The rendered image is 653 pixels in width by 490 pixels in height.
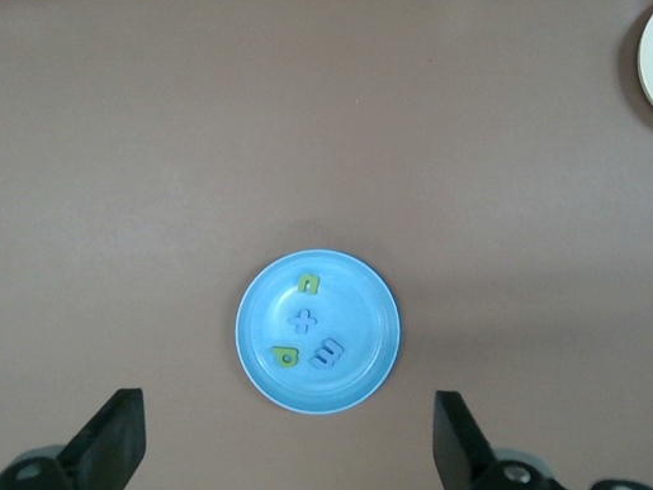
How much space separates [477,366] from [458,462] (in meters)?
0.54

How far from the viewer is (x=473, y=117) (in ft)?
2.10

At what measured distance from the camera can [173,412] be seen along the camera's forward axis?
0.61m

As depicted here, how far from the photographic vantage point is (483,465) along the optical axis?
4.52 inches

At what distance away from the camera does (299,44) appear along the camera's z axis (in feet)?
2.06

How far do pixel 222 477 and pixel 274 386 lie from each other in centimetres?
13.2

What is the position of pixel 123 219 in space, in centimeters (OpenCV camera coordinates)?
(-25.5, -3.2, 61.3)

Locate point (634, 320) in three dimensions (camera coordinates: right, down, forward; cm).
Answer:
(40.2, 9.9, 64.5)

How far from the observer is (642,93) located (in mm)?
652

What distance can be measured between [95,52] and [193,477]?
55.2 cm

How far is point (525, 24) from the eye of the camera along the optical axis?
646 millimetres

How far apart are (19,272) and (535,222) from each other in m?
0.66

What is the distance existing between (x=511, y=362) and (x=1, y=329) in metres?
0.64

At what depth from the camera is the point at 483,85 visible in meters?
0.64

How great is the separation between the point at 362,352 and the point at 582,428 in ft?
1.00

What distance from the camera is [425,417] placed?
2.060 ft

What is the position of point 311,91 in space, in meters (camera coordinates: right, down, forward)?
(-0.020, -0.198, 0.628)

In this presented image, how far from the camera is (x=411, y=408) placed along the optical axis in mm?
627
